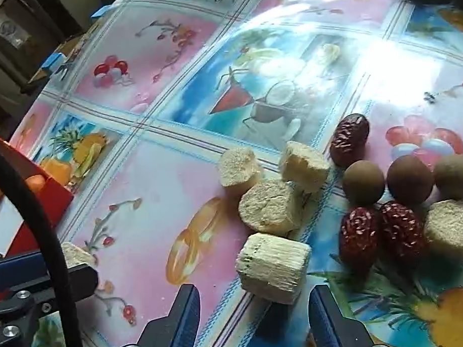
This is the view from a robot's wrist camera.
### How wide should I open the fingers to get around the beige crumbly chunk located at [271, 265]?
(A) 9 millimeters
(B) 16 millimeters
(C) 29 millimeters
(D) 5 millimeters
C

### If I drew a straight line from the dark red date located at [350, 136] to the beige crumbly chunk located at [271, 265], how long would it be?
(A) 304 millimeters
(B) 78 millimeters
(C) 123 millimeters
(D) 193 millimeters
B

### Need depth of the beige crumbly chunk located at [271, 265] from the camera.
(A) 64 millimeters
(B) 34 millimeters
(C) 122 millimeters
C

